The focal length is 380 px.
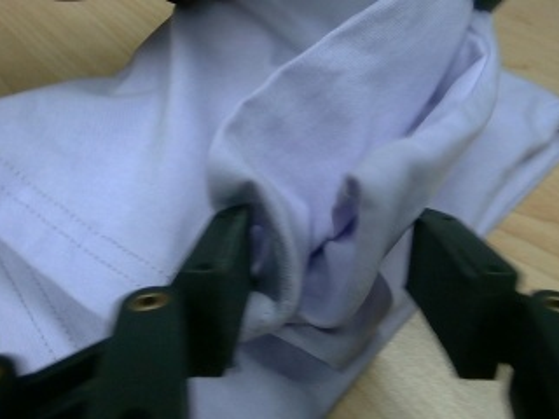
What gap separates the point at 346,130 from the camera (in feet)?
0.364

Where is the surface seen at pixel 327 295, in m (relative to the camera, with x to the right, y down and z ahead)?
(0.012, 0.022, 0.096)

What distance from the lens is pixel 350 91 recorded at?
110mm

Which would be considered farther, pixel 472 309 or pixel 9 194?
pixel 9 194

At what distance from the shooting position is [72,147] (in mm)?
153

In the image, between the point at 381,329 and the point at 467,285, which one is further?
the point at 381,329

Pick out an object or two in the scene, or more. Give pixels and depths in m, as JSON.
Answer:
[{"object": "garment", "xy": [147, 131], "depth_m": 0.163}]

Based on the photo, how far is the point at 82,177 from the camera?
0.464 feet

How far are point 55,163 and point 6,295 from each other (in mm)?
56

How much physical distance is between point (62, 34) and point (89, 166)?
5.01 inches

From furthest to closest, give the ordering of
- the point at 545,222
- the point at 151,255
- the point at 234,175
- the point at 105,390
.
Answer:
the point at 545,222
the point at 151,255
the point at 234,175
the point at 105,390

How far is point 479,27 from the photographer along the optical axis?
13.4 centimetres

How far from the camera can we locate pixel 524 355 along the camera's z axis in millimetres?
60

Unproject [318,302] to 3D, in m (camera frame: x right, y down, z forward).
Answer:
(0.010, 0.024, 0.097)

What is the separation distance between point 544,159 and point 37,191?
0.215m

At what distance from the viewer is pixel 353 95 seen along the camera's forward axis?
0.111m

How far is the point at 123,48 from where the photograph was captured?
0.714 feet

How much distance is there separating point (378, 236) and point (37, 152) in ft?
0.437
